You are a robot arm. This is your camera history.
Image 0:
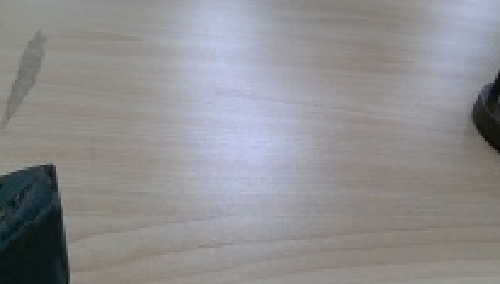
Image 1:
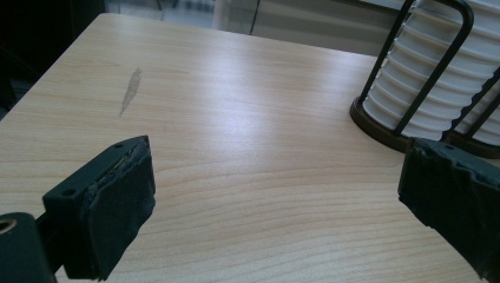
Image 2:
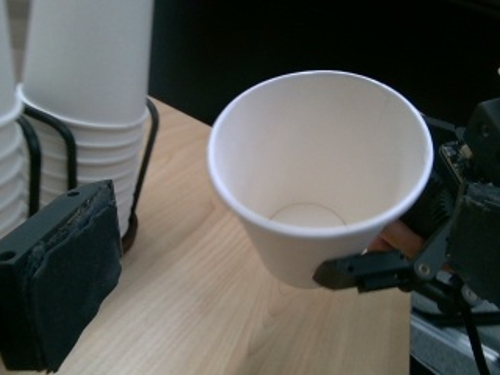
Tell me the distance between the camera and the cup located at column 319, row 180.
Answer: 192 mm
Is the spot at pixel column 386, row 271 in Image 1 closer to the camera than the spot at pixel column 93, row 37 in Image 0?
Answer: yes
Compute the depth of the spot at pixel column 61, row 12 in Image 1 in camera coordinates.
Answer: 1003 mm
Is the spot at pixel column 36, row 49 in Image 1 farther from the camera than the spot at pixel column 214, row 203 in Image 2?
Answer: yes
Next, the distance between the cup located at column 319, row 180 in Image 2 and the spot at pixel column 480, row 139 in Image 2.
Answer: 80 mm
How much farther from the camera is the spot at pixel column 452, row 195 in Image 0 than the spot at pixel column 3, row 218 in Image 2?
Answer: 47 mm
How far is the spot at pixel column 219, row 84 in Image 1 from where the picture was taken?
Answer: 286 mm
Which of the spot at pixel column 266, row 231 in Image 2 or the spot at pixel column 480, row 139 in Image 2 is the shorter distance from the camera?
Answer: the spot at pixel column 266, row 231 in Image 2
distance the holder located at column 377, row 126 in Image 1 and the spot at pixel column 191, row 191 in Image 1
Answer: 197 mm
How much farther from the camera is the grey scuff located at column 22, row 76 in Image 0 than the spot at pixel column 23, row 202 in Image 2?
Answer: 46 mm
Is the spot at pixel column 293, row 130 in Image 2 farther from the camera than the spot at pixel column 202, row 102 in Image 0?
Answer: no
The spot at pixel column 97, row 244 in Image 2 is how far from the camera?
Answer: 80 mm
